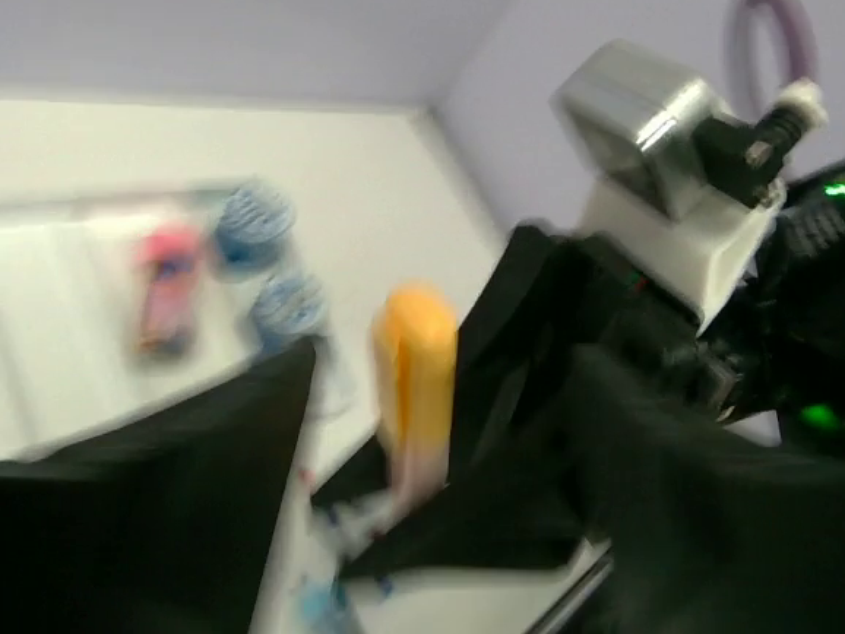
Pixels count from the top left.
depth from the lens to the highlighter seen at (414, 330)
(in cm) about 13.7 centimetres
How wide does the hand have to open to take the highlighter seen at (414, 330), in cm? about 2.1 centimetres
